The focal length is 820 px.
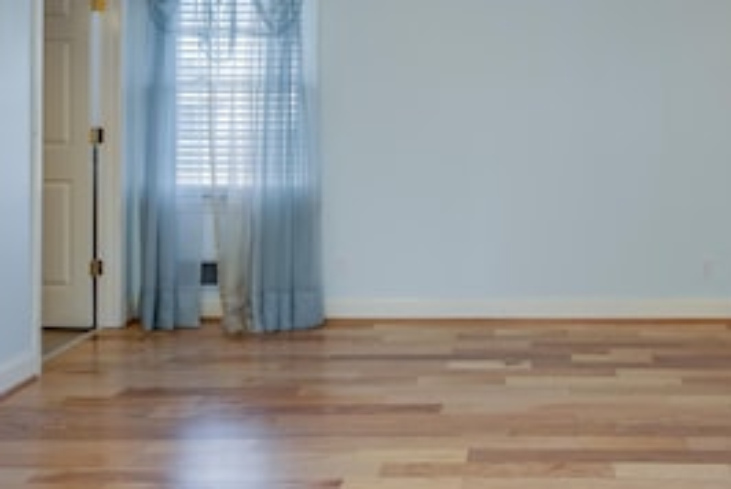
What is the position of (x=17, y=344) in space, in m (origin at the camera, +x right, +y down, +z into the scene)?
(-1.60, 0.44, 4.41)

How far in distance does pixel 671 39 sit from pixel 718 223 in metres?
1.16

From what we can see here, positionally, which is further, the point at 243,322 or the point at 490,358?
the point at 243,322

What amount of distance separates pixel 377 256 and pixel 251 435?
1.76 meters

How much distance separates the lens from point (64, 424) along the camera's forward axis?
154 inches

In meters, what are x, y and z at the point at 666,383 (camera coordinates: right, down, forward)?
(1.45, 0.67, 3.86)

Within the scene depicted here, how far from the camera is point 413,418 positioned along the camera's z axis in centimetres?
366

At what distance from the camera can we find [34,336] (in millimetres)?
4525

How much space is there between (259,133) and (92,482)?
2.28 metres

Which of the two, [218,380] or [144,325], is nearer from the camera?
[218,380]

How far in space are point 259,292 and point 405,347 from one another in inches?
38.8

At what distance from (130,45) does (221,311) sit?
1709 millimetres

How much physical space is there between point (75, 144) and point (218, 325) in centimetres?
137

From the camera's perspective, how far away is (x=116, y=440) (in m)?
3.68

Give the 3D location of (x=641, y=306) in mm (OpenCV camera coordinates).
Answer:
(1692, 382, 4870)

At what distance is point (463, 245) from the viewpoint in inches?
198

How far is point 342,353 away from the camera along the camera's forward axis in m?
4.66

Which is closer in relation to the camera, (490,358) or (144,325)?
(490,358)

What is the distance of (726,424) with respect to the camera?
3.33 meters

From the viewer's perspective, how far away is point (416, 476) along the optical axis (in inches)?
122

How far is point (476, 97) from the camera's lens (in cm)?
486
